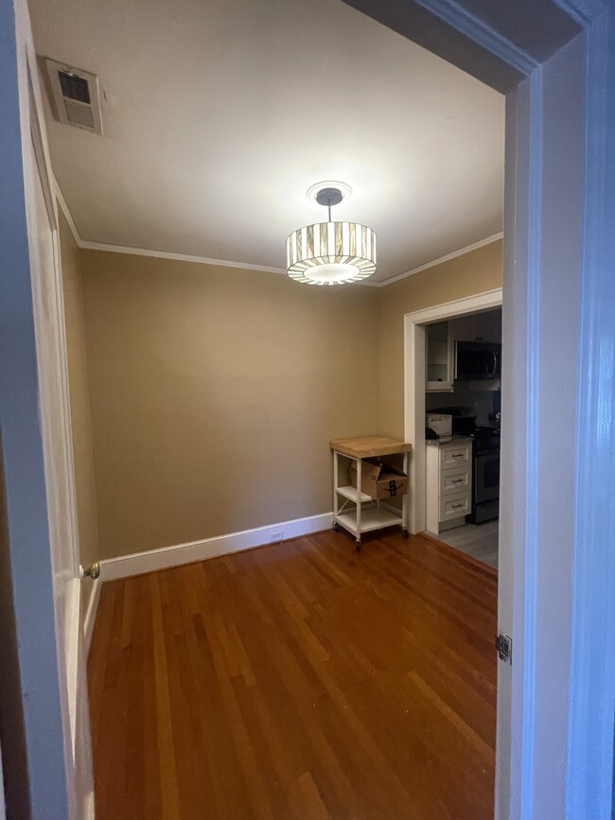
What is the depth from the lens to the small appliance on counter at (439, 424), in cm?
331.8
